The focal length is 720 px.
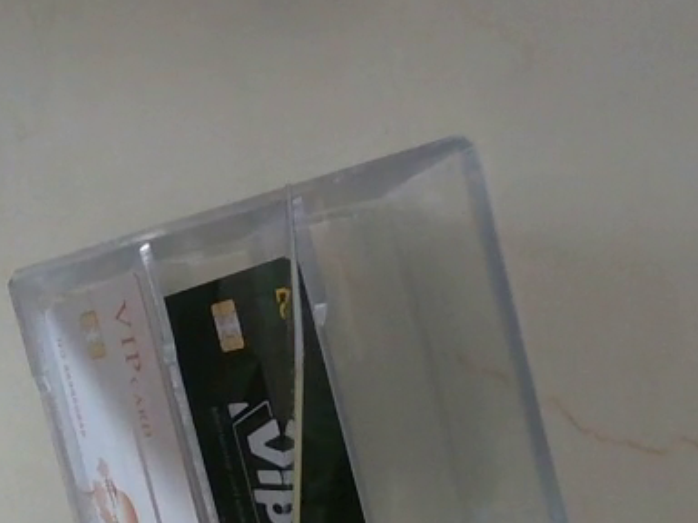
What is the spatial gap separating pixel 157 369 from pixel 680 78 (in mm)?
151

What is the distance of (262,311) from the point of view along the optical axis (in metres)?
0.134

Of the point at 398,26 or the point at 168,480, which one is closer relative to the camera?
the point at 168,480

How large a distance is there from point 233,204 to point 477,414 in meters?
0.087

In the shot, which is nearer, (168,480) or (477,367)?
(168,480)

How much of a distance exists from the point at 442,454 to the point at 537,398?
2.9 cm

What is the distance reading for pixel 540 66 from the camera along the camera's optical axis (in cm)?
19.5

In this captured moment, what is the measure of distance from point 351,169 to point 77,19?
0.287 ft

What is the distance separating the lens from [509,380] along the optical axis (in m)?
0.192

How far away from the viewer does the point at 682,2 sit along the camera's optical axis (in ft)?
0.640

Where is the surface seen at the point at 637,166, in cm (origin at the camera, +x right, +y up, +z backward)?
(7.4, 2.4, -19.4)

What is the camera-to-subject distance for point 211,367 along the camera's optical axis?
0.466ft

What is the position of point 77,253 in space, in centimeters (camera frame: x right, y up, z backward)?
(-7.6, 0.2, -19.5)

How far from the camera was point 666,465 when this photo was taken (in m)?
0.191

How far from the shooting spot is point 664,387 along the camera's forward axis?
191 mm

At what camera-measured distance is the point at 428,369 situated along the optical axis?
7.58 inches

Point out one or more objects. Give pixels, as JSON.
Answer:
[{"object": "clear tray", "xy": [437, 340]}]
